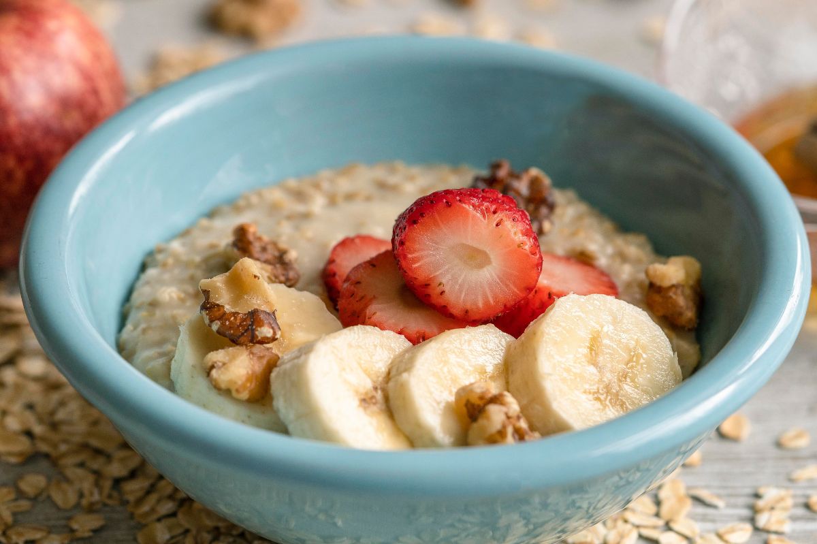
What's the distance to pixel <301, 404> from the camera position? About 25.3 cm from the camera.
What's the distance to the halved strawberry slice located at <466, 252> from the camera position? About 27.9 cm from the camera.
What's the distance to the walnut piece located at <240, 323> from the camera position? About 27.0 cm from the camera.
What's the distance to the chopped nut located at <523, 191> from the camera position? About 32.3 cm from the camera.
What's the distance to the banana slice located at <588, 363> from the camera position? About 27.1 cm from the camera.
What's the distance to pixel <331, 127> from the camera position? About 34.6 cm from the camera.
